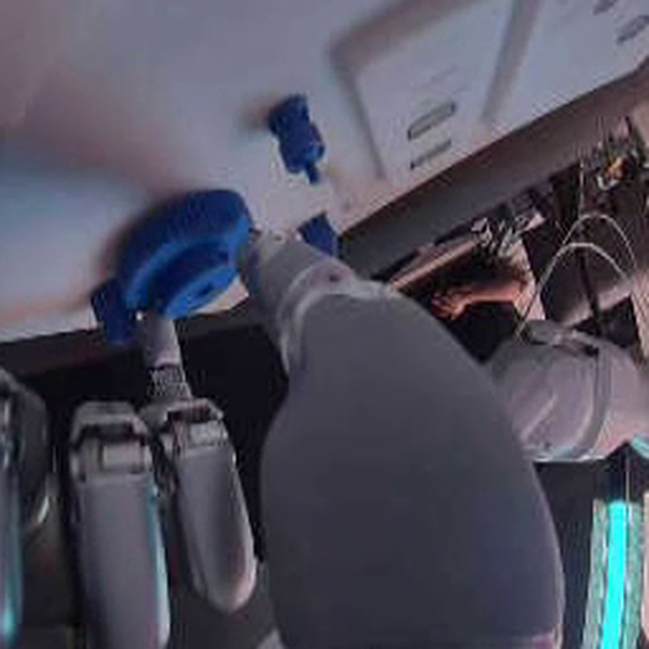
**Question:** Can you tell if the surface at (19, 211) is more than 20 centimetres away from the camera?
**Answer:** no

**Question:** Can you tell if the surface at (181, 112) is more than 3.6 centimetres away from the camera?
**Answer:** yes

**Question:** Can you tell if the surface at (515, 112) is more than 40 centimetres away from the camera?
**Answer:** no

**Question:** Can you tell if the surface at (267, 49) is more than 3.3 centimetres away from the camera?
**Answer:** yes

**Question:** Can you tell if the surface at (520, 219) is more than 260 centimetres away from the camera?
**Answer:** no

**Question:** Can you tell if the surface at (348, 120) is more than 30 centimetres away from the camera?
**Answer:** no

